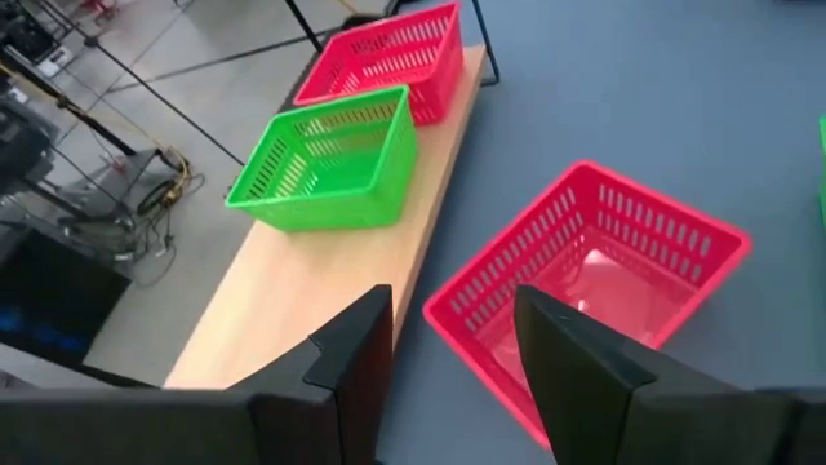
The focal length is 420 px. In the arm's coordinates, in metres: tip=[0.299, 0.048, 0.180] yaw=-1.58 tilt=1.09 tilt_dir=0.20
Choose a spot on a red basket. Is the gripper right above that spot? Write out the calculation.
Red basket: pixel (629, 256)
Where the gripper would land: (555, 461)
Gap right in the picture: about 0.078 m
Gap up in the picture: about 0.123 m
Picture right, in the arm's axes = (cos(yaw), sin(yaw)) = (cos(-1.58), sin(-1.58)) = (-0.009, -1.000)
Picture up, in the arm's axes = (-sin(yaw), cos(yaw)) = (1.000, -0.009)
Move = gap right * picture right + gap up * picture up = 0.078 * (-0.009, -1.000) + 0.123 * (1.000, -0.009) = (0.122, -0.079) m
Target = tip + move = (0.299, 0.048) + (0.122, -0.079) = (0.421, -0.031) m
Length of the move = sqrt(0.122^2 + (-0.079)^2) = 0.145 m
Lined up (within 0.02 m)? 0.145 >= 0.02, so no
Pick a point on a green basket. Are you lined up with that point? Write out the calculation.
Green basket: pixel (323, 180)
Where the gripper would land: (555, 461)
Gap right in the picture: about -0.166 m
Gap up in the picture: about 0.257 m
Picture right, in the arm's axes = (cos(yaw), sin(yaw)) = (cos(-1.58), sin(-1.58)) = (-0.009, -1.000)
Picture up, in the arm's axes = (-sin(yaw), cos(yaw)) = (1.000, -0.009)
Move = gap right * picture right + gap up * picture up = -0.166 * (-0.009, -1.000) + 0.257 * (1.000, -0.009) = (0.258, 0.164) m
Target = tip + move = (0.299, 0.048) + (0.258, 0.164) = (0.557, 0.212) m
Length of the move = sqrt(0.258^2 + 0.164^2) = 0.306 m
Lined up (within 0.02 m)? 0.306 >= 0.02, so no
